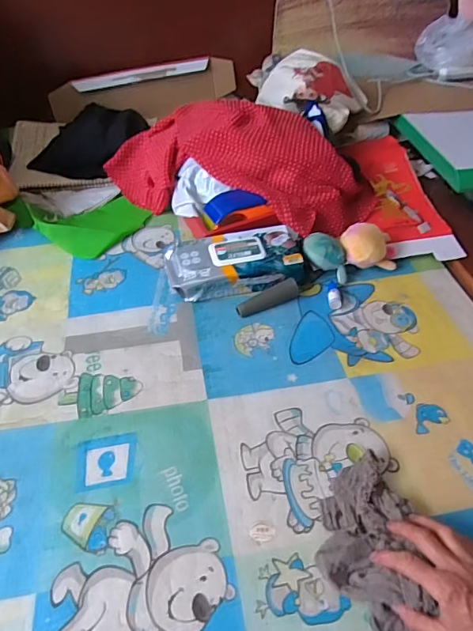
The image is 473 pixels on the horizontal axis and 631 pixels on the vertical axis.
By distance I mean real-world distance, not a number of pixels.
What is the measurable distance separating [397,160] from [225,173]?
425 millimetres

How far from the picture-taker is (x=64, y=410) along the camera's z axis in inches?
25.24

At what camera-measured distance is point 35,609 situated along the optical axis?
0.476 metres

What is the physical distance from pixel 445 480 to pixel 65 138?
1036mm

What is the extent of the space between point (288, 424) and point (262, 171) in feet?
1.632

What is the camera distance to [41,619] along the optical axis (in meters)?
0.469

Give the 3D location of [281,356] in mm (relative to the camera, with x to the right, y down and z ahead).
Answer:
(72, 65, 712)

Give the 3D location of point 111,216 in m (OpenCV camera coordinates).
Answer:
(-0.259, -0.206, 0.930)

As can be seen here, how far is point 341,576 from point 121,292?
0.556m

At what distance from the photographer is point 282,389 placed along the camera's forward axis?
2.196 feet

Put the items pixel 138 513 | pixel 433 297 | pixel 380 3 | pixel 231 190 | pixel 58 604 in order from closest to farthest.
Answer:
pixel 58 604 < pixel 138 513 < pixel 433 297 < pixel 231 190 < pixel 380 3

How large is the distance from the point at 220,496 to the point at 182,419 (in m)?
0.124

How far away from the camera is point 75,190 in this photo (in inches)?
39.04

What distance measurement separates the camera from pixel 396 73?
4.041 ft

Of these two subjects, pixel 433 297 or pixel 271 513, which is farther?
pixel 433 297

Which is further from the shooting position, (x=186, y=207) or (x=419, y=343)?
(x=186, y=207)

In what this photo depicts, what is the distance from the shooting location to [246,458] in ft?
1.934

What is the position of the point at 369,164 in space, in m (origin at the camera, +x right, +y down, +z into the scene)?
(0.308, -0.350, 1.034)

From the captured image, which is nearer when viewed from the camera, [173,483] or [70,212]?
[173,483]

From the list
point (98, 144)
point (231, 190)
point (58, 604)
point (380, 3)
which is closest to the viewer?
point (58, 604)

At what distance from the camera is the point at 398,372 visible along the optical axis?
682mm

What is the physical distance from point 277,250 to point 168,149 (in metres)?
0.331

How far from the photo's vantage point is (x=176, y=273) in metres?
0.760
